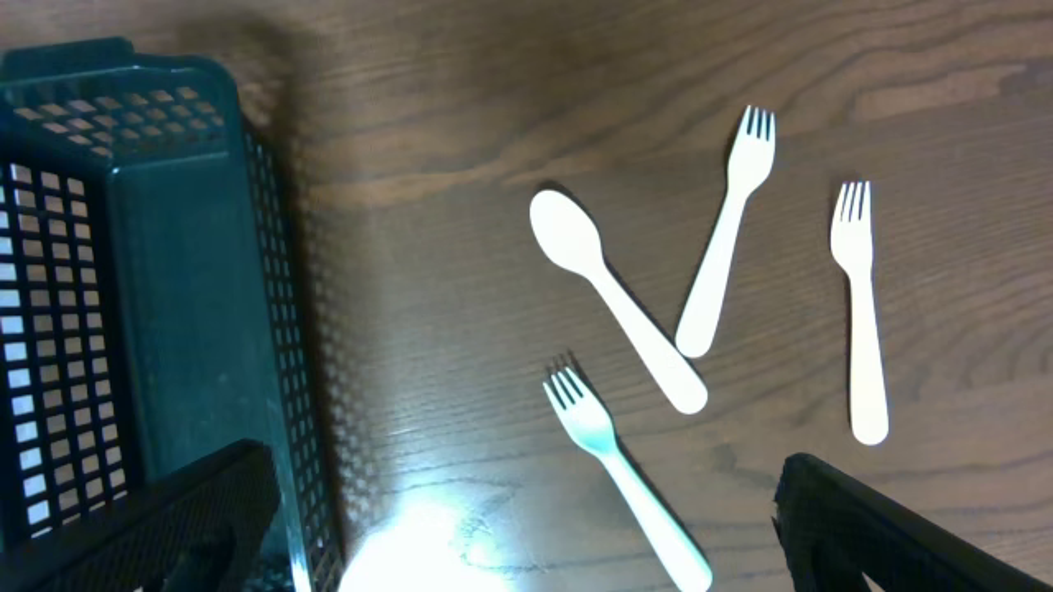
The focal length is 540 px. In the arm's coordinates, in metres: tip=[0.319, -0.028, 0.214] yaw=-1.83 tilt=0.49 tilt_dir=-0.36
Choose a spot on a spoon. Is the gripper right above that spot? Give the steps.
Spoon: pixel (565, 229)
Spot straight below the gripper: (503, 376)
Error right in the picture ≈ 0.035 m
Error up in the picture ≈ 0.087 m
Picture right, in the arm's axes = (cos(yaw), sin(yaw)) = (cos(-1.83), sin(-1.83)) = (-0.256, -0.967)
Picture up, in the arm's axes = (-sin(yaw), cos(yaw)) = (0.967, -0.256)
Move = error right × picture right + error up × picture up = 0.035 × (-0.256, -0.967) + 0.087 × (0.967, -0.256) = (0.075, -0.056) m
New position = tip + move = (0.319, -0.028) + (0.075, -0.056) = (0.394, -0.084) m
Distance to move = √(0.075² + (-0.056)²) = 0.094 m
Lined up (within 0.02 m)? 0.094 ≥ 0.02, so no
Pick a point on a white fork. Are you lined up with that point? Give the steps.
White fork: pixel (751, 158)
Spot straight below the gripper: (503, 376)
Error right in the picture ≈ 0.148 m
Error up in the picture ≈ 0.132 m
Picture right, in the arm's axes = (cos(yaw), sin(yaw)) = (cos(-1.83), sin(-1.83)) = (-0.256, -0.967)
Picture up, in the arm's axes = (-sin(yaw), cos(yaw)) = (0.967, -0.256)
Move = error right × picture right + error up × picture up = 0.148 × (-0.256, -0.967) + 0.132 × (0.967, -0.256) = (0.090, -0.177) m
New position = tip + move = (0.319, -0.028) + (0.090, -0.177) = (0.409, -0.205) m
Distance to move = √(0.090² + (-0.177)²) = 0.199 m
Lined up (within 0.02 m)? 0.199 ≥ 0.02, so no
